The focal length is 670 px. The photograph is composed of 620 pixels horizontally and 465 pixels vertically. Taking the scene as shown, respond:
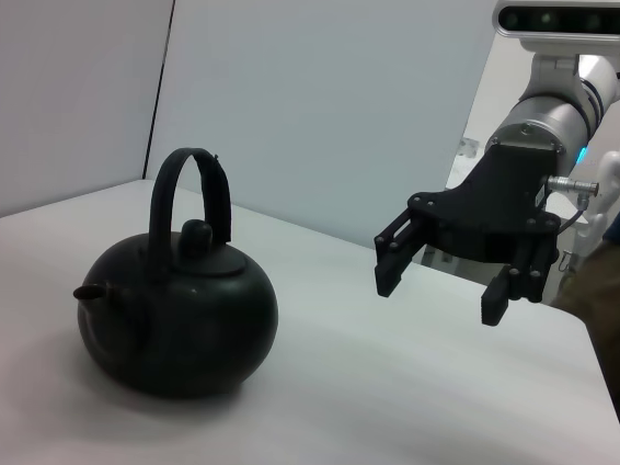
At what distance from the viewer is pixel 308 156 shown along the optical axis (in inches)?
33.73

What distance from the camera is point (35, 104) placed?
25.65 inches

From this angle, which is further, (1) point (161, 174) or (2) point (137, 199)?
(2) point (137, 199)

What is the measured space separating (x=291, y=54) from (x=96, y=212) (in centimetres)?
30.5

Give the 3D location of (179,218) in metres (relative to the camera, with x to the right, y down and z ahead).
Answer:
(-0.155, -0.016, 0.784)

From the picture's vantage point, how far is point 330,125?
0.839m

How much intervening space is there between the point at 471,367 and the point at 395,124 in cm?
34.2

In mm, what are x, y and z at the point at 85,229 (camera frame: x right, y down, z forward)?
(-229, -3, 679)

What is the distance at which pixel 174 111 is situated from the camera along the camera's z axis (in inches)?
34.75

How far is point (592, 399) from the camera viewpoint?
58.9cm

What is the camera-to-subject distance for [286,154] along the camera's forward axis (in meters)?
0.863

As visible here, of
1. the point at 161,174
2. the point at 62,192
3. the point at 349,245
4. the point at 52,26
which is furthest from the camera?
the point at 349,245

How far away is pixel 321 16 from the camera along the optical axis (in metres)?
0.809

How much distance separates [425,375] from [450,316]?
15.7 centimetres

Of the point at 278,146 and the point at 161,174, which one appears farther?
the point at 278,146

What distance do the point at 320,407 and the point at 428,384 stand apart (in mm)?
115

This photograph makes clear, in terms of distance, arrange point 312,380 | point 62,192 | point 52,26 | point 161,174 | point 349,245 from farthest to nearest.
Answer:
point 349,245 → point 62,192 → point 52,26 → point 312,380 → point 161,174

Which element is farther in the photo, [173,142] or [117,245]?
[173,142]

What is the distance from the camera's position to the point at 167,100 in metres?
0.881

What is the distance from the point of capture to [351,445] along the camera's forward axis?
0.430 meters

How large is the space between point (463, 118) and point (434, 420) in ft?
1.387

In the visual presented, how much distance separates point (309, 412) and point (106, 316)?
16.7 cm

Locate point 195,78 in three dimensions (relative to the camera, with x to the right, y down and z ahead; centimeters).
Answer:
(-14.8, -19.9, 86.4)
